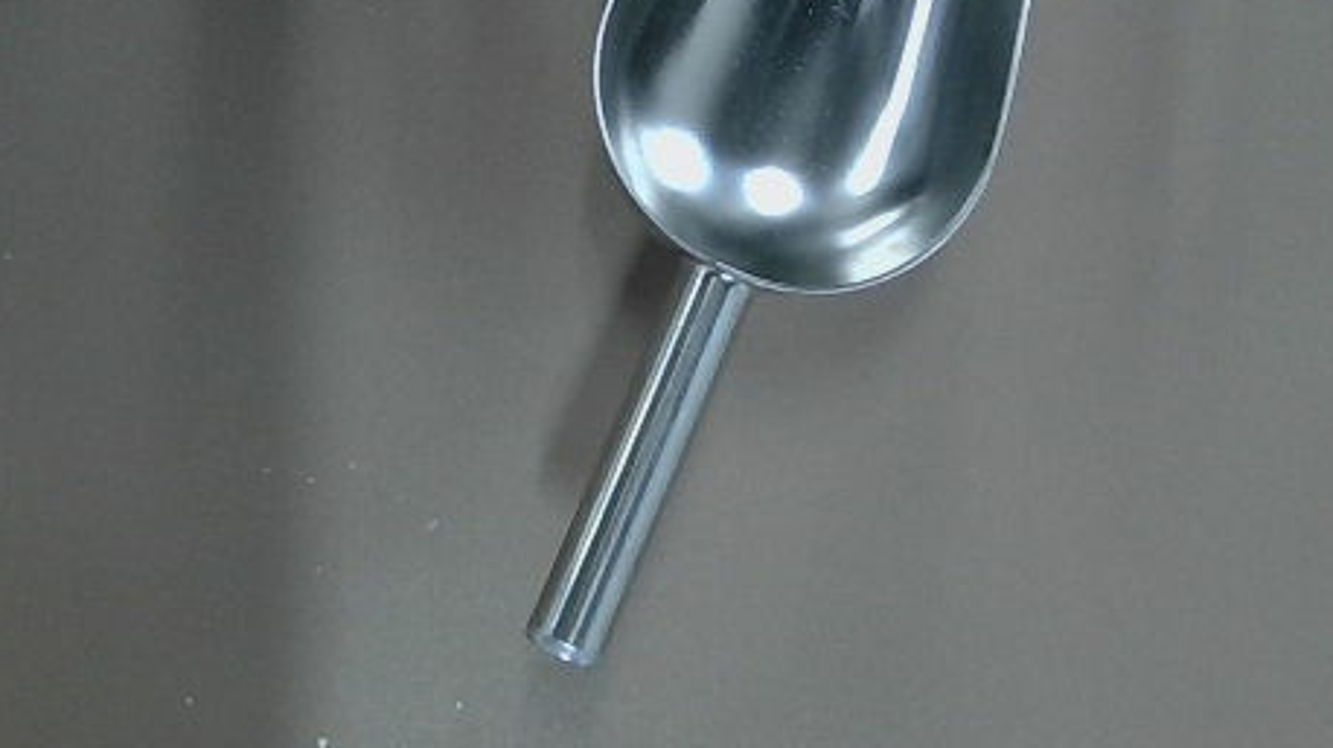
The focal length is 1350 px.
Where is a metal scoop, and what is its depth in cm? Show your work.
Location: (816, 13)
Opposite edges: (609, 156), (921, 260)
Size in the image = sqrt((921 - 609)^2 + (260 - 156)^2) = 329 px
Actual size: about 7.6 cm
Depth = focal length * actual size / size in the image = 1350 * 7.6 / 329 = 31.2 cm
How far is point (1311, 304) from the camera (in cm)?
35.9
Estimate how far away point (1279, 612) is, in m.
0.37
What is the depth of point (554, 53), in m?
0.34
